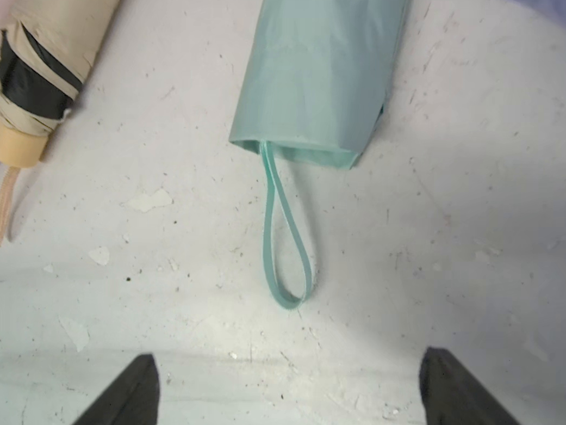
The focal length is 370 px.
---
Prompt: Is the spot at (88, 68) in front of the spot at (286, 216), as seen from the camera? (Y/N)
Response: N

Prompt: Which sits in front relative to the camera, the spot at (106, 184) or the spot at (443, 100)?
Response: spot at (443, 100)

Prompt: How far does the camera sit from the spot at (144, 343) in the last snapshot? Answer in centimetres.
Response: 22.1

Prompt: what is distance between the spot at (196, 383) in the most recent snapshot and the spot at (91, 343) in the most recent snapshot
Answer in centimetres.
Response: 7.8

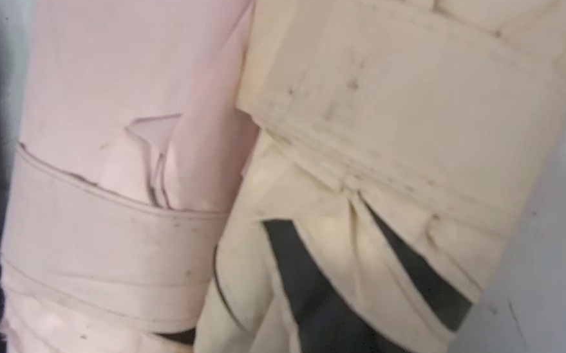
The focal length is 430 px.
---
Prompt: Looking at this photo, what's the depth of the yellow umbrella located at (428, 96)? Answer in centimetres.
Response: 7.3

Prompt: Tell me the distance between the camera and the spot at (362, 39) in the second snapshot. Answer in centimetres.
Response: 8.0

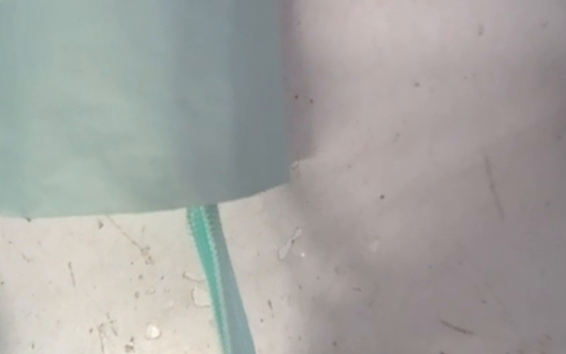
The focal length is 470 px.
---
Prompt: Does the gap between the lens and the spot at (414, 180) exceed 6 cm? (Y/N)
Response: Y

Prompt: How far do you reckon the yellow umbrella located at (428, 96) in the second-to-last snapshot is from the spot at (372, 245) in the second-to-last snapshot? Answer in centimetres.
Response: 2.7

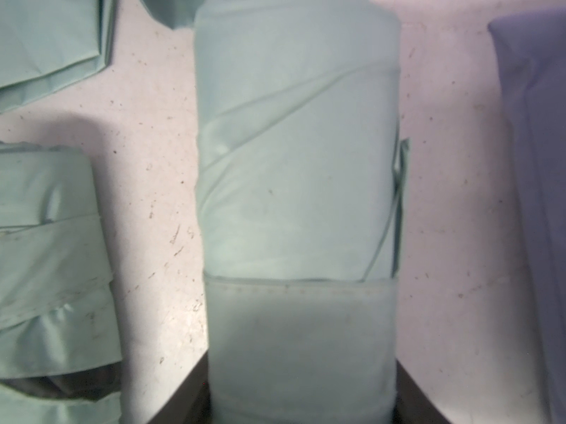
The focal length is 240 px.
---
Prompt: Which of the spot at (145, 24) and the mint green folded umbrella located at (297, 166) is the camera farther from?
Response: spot at (145, 24)

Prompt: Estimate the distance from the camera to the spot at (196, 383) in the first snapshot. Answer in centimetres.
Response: 20.5

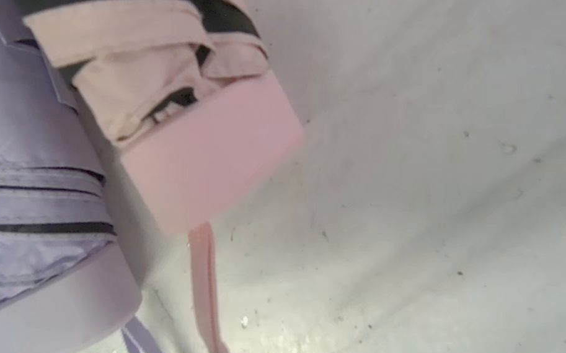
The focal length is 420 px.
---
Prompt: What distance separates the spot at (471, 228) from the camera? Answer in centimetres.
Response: 14.1

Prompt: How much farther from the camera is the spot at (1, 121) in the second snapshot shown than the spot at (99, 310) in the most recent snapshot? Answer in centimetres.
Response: 6.9

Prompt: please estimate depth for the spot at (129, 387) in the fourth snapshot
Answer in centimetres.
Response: 12.2

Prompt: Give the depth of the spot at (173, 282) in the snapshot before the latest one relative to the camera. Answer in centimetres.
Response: 11.7

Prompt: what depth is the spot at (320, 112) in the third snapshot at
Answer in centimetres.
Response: 11.2

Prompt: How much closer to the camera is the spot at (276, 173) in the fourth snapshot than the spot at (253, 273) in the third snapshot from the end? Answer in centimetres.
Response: 5.9

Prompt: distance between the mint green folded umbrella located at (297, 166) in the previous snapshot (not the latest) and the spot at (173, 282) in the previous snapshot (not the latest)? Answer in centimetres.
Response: 9.1

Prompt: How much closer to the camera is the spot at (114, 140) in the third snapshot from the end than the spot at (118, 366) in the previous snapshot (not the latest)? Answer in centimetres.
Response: 3.4

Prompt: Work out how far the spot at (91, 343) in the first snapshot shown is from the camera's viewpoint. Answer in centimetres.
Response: 23.6

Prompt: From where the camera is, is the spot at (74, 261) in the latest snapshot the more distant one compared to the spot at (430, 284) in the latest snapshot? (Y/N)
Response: N

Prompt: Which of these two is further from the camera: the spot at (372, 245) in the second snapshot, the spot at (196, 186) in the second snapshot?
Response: spot at (196, 186) in the second snapshot

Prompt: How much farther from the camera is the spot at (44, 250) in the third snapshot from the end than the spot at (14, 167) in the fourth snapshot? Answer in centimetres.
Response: 4.1

